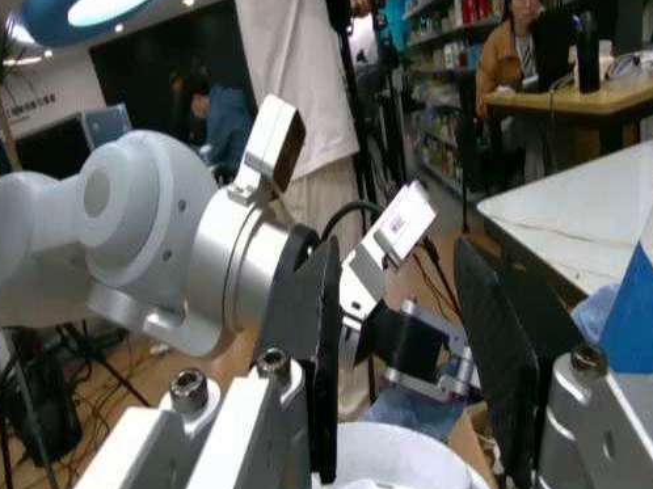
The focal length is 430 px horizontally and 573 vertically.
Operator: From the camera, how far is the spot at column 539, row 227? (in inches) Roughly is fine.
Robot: About 27 inches.
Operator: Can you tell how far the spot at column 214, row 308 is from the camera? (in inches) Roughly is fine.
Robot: About 11 inches.
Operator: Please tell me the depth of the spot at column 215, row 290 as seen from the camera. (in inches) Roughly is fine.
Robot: About 11 inches.
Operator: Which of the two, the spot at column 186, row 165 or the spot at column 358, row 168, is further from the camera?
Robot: The spot at column 358, row 168.
